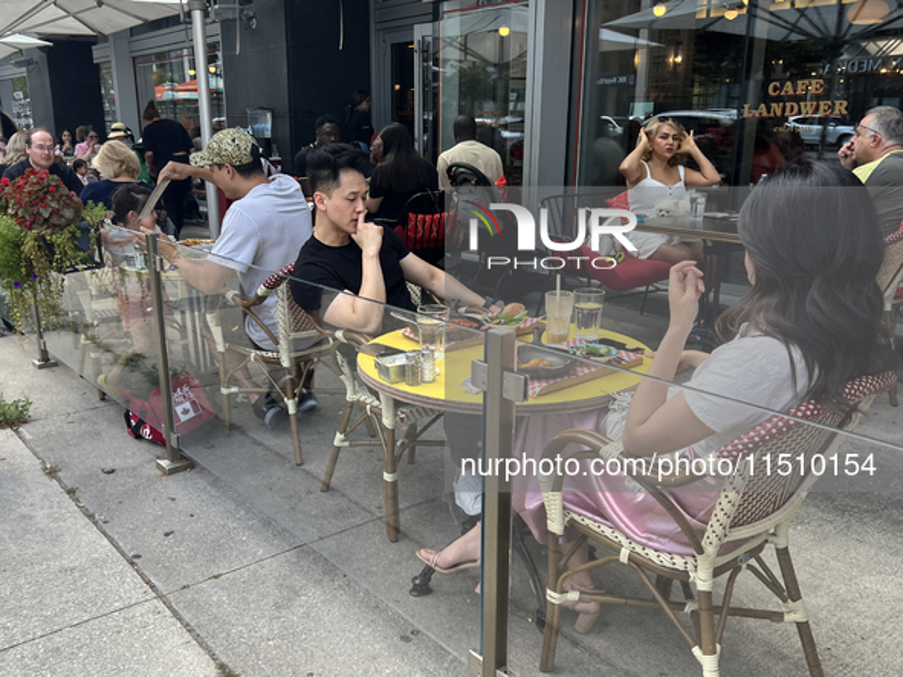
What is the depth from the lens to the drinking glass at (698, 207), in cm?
512.9
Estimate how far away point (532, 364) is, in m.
1.715
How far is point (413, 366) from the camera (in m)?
2.121
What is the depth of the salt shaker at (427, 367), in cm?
204.7
